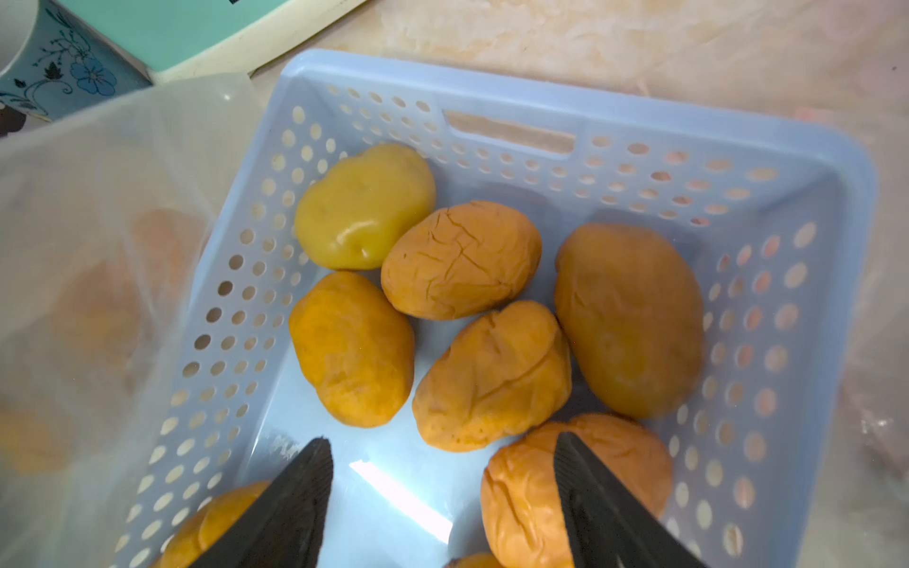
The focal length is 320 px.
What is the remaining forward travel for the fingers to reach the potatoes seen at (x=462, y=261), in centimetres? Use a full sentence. Only counting the approach direction, the potatoes seen at (x=462, y=261) is forward of the fingertip plane by 8.2 centimetres.
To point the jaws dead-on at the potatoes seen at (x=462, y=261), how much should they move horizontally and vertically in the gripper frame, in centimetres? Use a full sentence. The alignment correction needed for the potatoes seen at (x=462, y=261) in the tool frame is 0.8 centimetres right and 2.2 centimetres up.
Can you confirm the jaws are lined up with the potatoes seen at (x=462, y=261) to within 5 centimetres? yes
